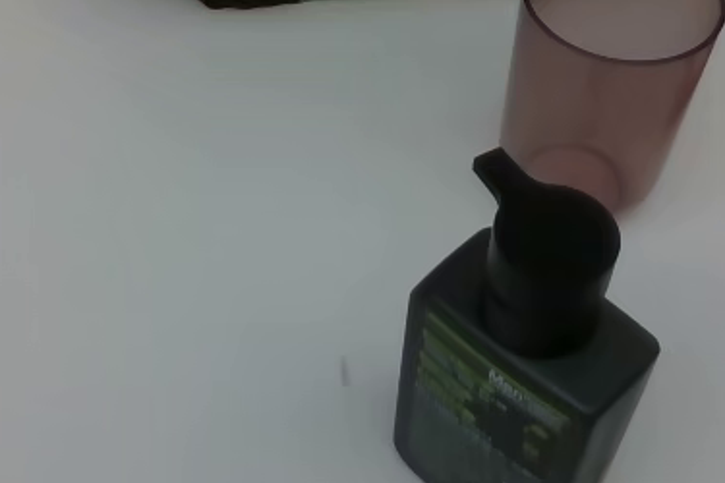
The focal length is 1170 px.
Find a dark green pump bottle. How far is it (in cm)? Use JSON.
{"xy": [524, 368], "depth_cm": 31.7}
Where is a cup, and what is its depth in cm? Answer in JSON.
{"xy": [619, 10], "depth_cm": 43.8}
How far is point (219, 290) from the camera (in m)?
0.469
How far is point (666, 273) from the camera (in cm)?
48.1
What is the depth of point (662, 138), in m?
0.448
